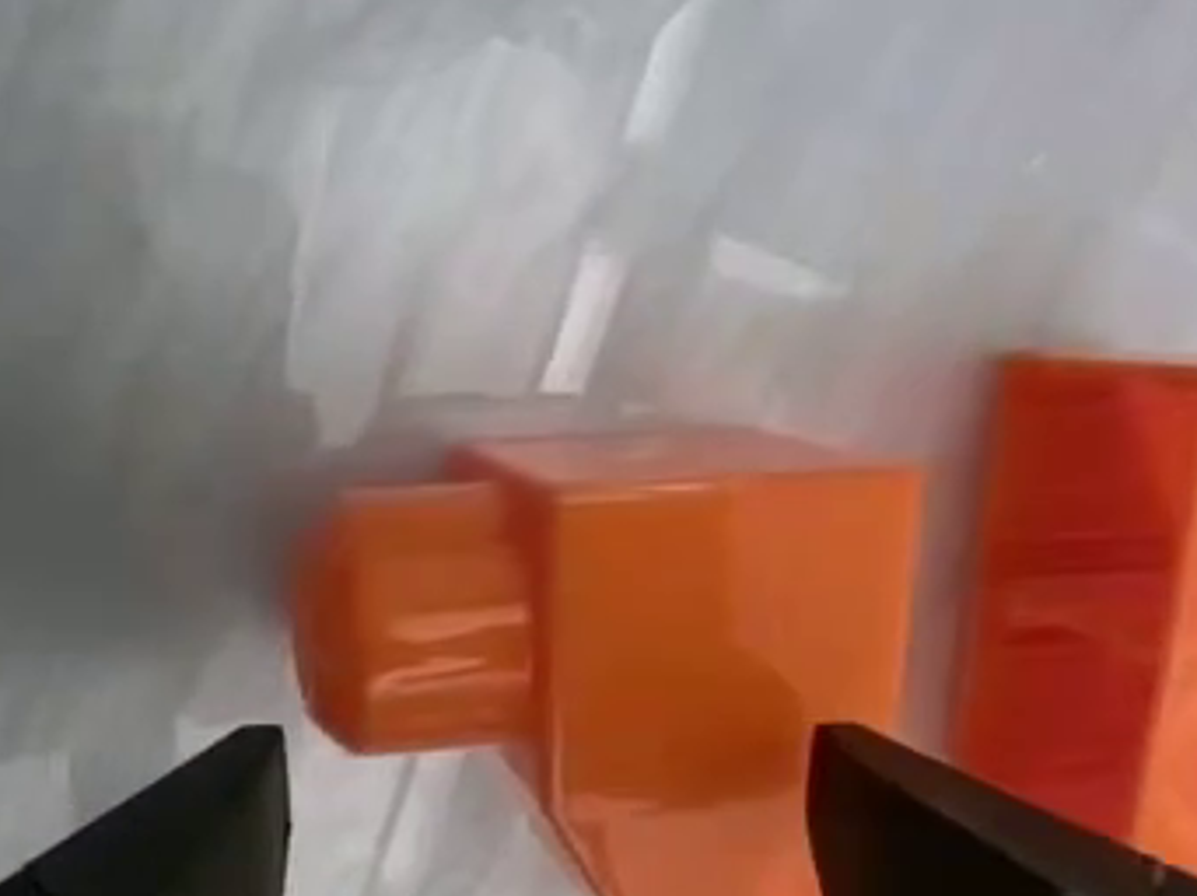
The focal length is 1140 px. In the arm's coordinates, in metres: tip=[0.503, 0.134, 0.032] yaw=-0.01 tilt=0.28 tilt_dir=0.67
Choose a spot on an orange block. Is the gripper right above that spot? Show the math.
Orange block: at (666, 684)
Going straight down, the gripper lands at: (547, 789)
Gap right in the image ≈ 0.012 m
Gap up in the image ≈ 0.010 m
Image right, in the arm's axes = (cos(yaw), sin(yaw)) = (cos(-0.01), sin(-0.01)) = (1.000, -0.010)
Image up, in the arm's axes = (-sin(yaw), cos(yaw)) = (0.010, 1.000)
Move = gap right × image right + gap up × image up = 0.012 × (1.000, -0.010) + 0.010 × (0.010, 1.000) = (0.012, 0.010) m
Target = tip + move = (0.503, 0.134) + (0.012, 0.010) = (0.515, 0.144) m
Distance to move = √(0.012² + 0.010²) = 0.016 m
Lined up (within 0.02 m)? 0.016 < 0.02, so yes
